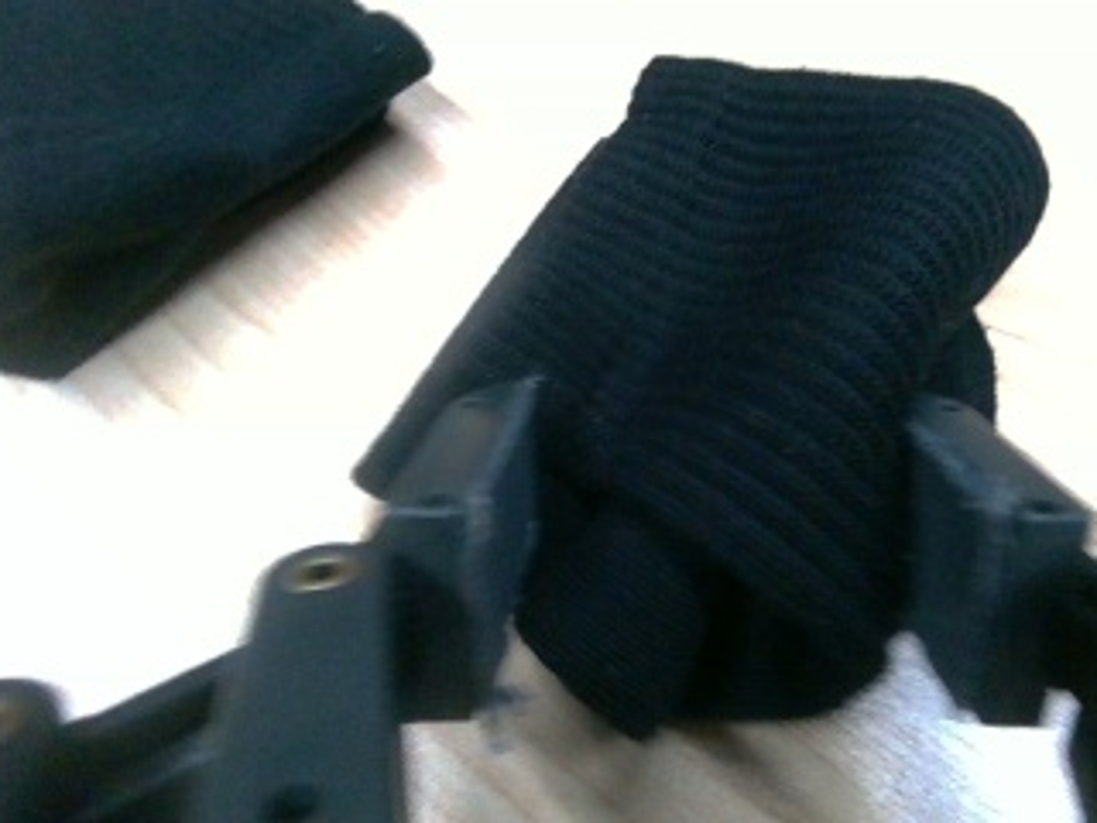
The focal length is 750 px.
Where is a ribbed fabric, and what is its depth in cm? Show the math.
Position in the image: (762, 255)
Edge pixels: (549, 663), (964, 91)
Size in the image = √((964 - 549)² + (663 - 91)²) = 707 px
True size ≈ 8.2 cm
Distance = focal length × true size / size in the image = 750 × 8.2 / 707 = 8.7 cm
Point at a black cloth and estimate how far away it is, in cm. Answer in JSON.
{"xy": [111, 118], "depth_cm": 10.8}
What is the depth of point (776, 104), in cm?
9.3
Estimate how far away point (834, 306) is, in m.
0.080
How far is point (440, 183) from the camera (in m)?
0.145
